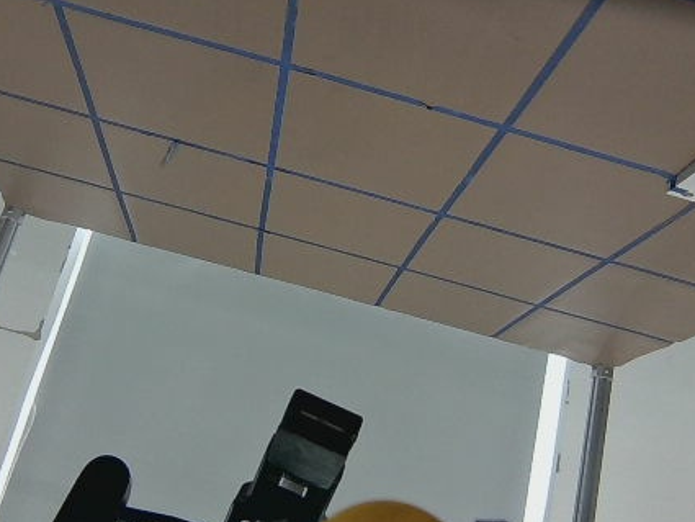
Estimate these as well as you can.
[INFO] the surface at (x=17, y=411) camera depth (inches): 90
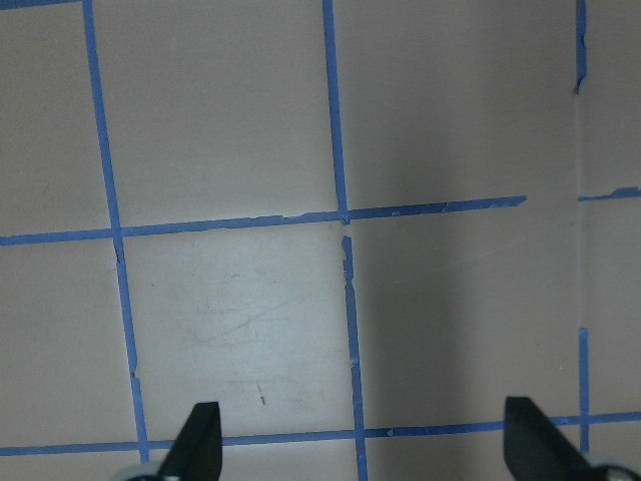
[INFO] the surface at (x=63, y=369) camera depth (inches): 20
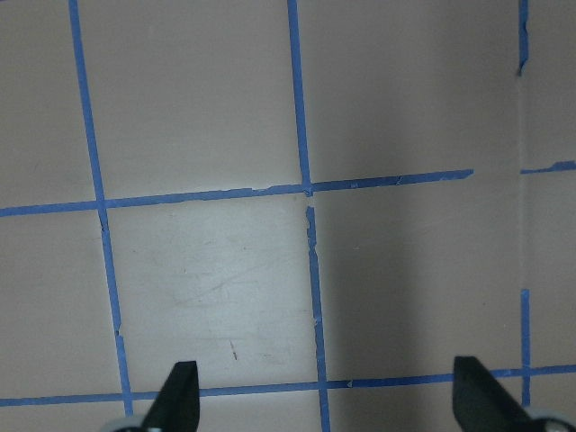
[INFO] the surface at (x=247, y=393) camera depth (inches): 20
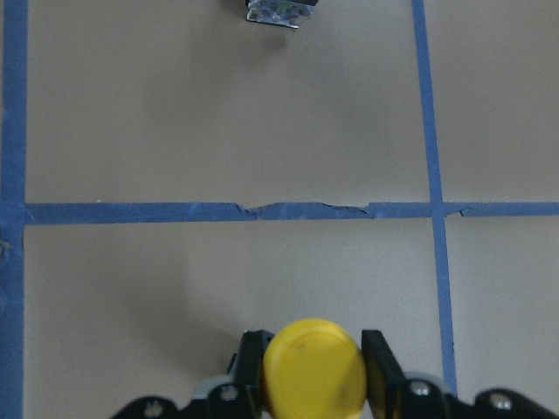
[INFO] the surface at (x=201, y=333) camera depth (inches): 8
